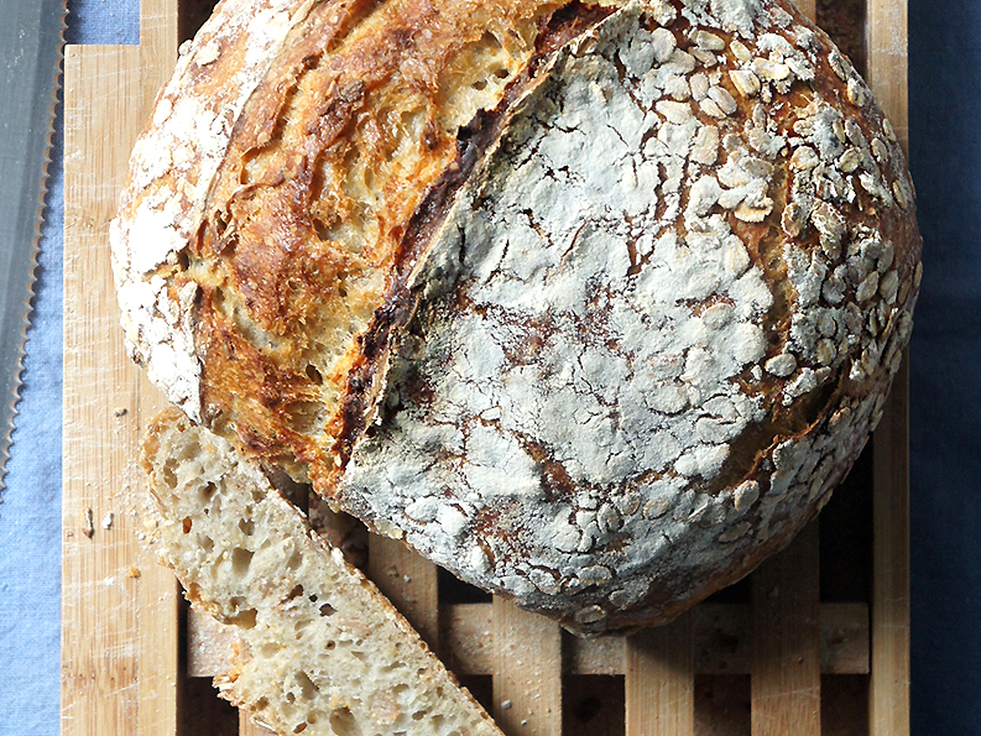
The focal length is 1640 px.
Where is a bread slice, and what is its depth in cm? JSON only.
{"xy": [318, 642], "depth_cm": 49.3}
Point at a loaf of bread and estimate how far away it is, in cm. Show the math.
Position in the image: (527, 235)
Edge pixels: (179, 62), (873, 416)
Span in pixels = sqrt((873 - 179)^2 + (416 - 62)^2) = 779 px
Real span: about 19.6 cm
Depth = focal length * real span / span in pixels = 1640 * 19.6 / 779 = 41.3 cm
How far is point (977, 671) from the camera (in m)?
0.54
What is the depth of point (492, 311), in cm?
40.4
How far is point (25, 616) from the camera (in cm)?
53.5
